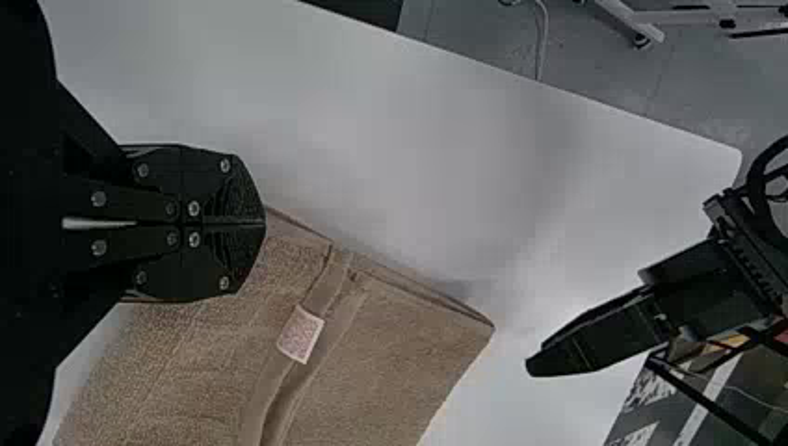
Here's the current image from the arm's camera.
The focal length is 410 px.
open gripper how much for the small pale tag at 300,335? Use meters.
0.022 meters
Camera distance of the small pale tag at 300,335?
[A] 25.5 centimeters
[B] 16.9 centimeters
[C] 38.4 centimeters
A
